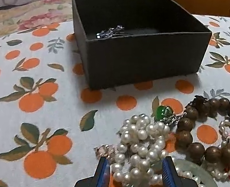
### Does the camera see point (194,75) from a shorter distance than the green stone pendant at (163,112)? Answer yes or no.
No

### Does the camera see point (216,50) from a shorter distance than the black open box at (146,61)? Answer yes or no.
No

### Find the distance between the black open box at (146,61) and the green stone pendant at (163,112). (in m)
0.052 m

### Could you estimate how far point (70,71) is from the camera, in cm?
21.7 cm

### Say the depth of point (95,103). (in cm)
18.4 cm

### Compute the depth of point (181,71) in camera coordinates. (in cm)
21.2 cm

